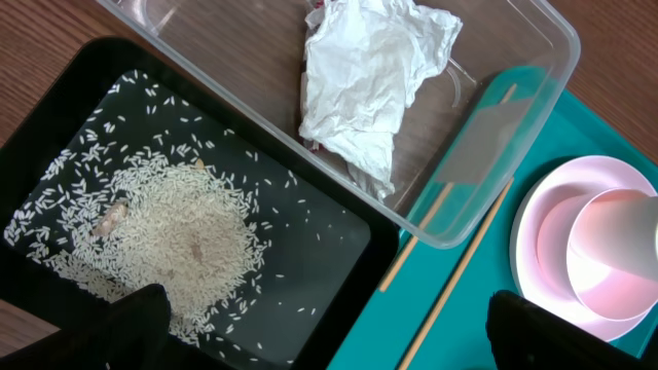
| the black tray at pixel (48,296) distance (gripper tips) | 26 cm |
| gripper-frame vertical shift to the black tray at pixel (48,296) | Down by 11 cm |
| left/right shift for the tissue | Right by 4 cm |
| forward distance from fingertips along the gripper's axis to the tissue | 21 cm |
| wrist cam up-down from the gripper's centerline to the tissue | Up by 6 cm |
